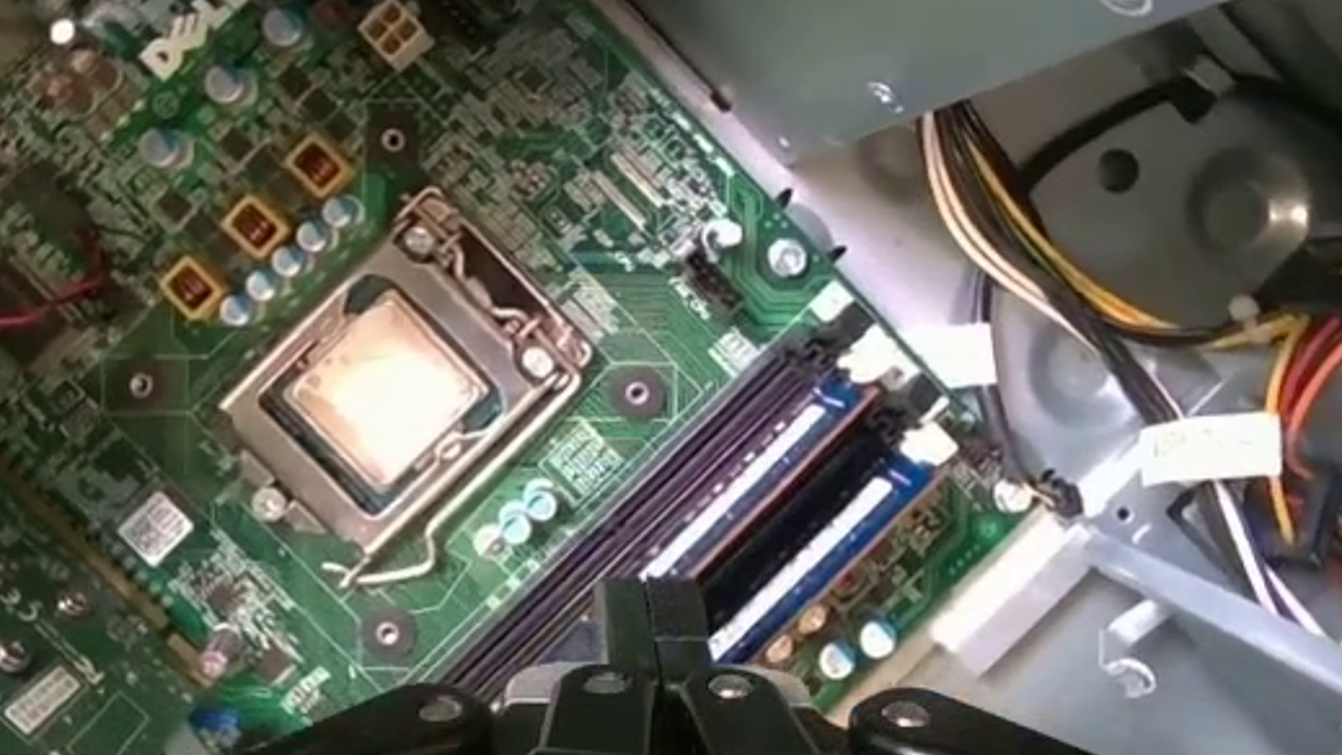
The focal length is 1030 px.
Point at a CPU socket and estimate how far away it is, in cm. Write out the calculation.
Location: (425, 371)
Edge pixels: (293, 499), (520, 272)
Apparent span = √((520 − 293)² + (499 − 272)²) = 321 px
Real span ≈ 6.8 cm
Depth = focal length × real span / apparent span = 1030 × 6.8 / 321 = 21.8 cm
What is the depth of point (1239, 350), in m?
0.216
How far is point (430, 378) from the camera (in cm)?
21.4
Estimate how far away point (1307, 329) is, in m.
0.190
